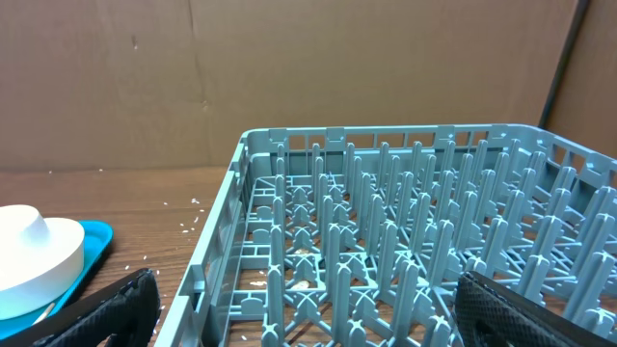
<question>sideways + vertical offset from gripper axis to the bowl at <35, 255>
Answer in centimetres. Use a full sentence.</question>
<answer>The sideways and vertical offset from the gripper's axis to the bowl at <35, 255> is 25.9 cm left and 12.4 cm down.</answer>
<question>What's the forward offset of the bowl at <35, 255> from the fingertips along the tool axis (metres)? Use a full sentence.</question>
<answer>The forward distance from the fingertips along the gripper's axis to the bowl at <35, 255> is 0.162 m.</answer>
